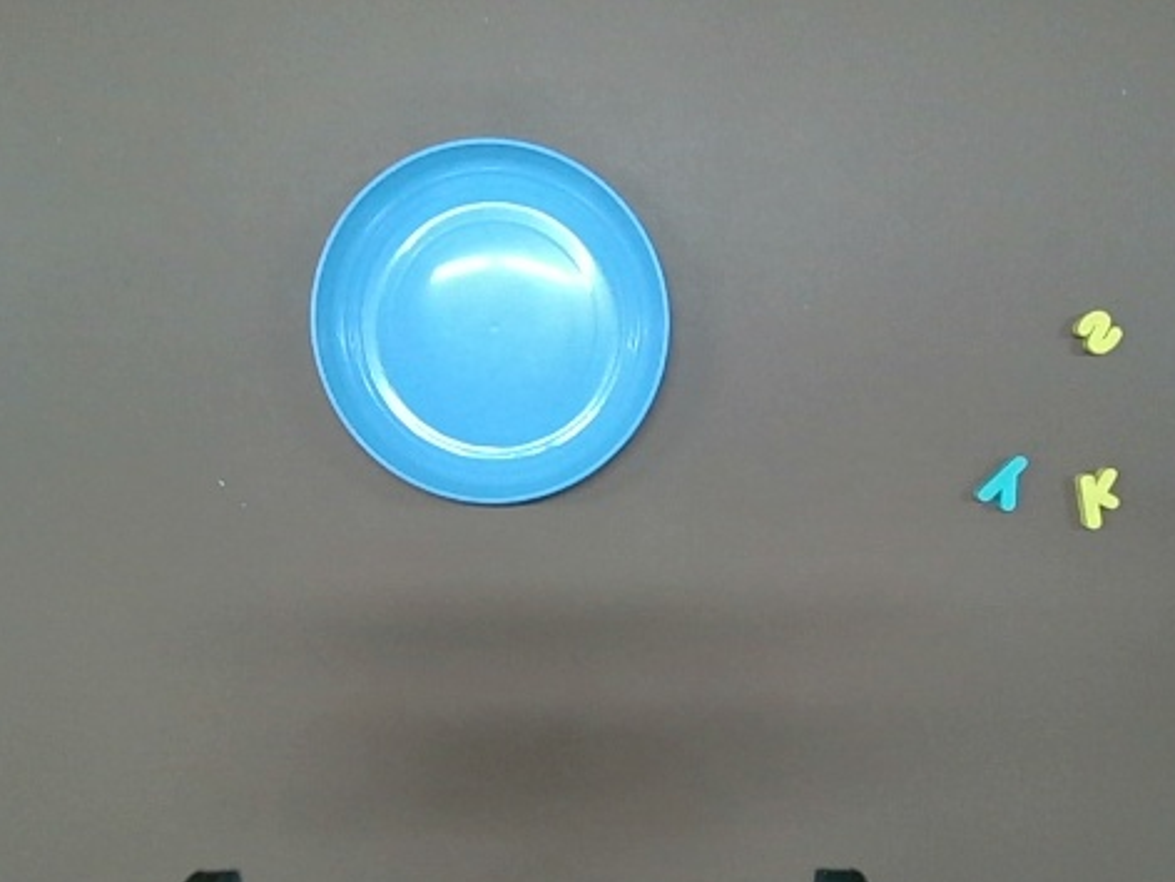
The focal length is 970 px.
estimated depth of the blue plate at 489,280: 54.3cm
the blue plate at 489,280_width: 19.5cm
